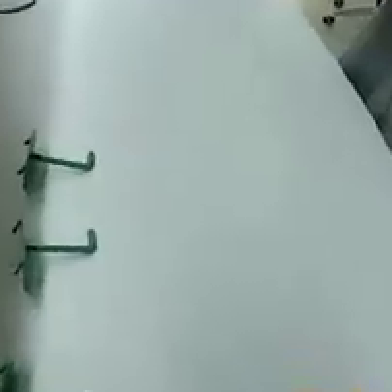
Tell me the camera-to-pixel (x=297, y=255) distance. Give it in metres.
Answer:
0.235
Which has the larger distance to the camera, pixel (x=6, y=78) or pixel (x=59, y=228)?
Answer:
pixel (x=6, y=78)
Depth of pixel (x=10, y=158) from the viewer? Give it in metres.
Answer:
0.250
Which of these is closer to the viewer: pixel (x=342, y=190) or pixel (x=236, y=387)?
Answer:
pixel (x=236, y=387)
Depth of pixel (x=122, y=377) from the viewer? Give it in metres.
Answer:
0.179
